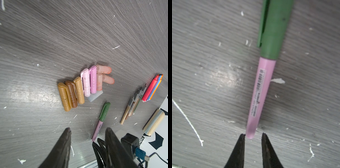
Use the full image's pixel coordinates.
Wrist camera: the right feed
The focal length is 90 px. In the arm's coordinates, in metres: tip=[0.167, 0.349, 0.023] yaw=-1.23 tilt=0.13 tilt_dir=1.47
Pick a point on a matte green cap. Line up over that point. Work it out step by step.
Matte green cap: at (273, 29)
Going straight down, the gripper lands at: (253, 136)
Error right in the picture: about 0.013 m
Error up in the picture: about 0.090 m
Picture right, in the arm's axes = (cos(yaw), sin(yaw)) = (cos(-1.23), sin(-1.23)) = (0.334, -0.942)
Picture up, in the arm's axes = (-sin(yaw), cos(yaw)) = (0.942, 0.334)
Move = error right * picture right + error up * picture up = 0.013 * (0.334, -0.942) + 0.090 * (0.942, 0.334) = (0.089, 0.018) m
Goal = tip + move = (0.167, 0.349) + (0.089, 0.018) = (0.256, 0.367) m
Distance to move = sqrt(0.089^2 + 0.018^2) = 0.091 m
Lined up before moving (within 0.02 m)? 0.091 >= 0.02, so no
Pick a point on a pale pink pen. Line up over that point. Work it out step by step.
Pale pink pen: at (259, 88)
Going straight down, the gripper lands at: (253, 136)
Error right in the picture: about 0.004 m
Error up in the picture: about 0.051 m
Picture right, in the arm's axes = (cos(yaw), sin(yaw)) = (cos(-1.23), sin(-1.23)) = (0.334, -0.942)
Picture up, in the arm's axes = (-sin(yaw), cos(yaw)) = (0.942, 0.334)
Move = error right * picture right + error up * picture up = 0.004 * (0.334, -0.942) + 0.051 * (0.942, 0.334) = (0.049, 0.013) m
Goal = tip + move = (0.167, 0.349) + (0.049, 0.013) = (0.216, 0.362) m
Distance to move = sqrt(0.049^2 + 0.013^2) = 0.051 m
Lined up before moving (within 0.02 m)? 0.051 >= 0.02, so no
